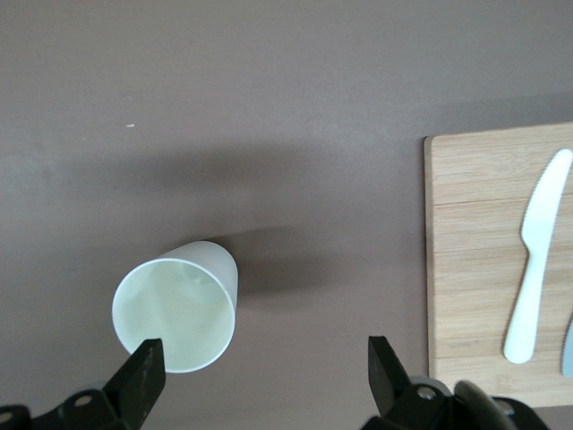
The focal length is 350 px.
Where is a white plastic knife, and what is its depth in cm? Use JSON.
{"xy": [533, 260], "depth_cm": 26.5}
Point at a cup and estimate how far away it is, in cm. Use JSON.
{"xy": [180, 313], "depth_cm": 26.2}
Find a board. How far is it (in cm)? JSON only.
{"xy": [492, 270], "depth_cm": 26.9}
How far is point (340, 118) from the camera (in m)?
0.26
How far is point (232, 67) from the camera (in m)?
0.26
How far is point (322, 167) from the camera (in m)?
0.27
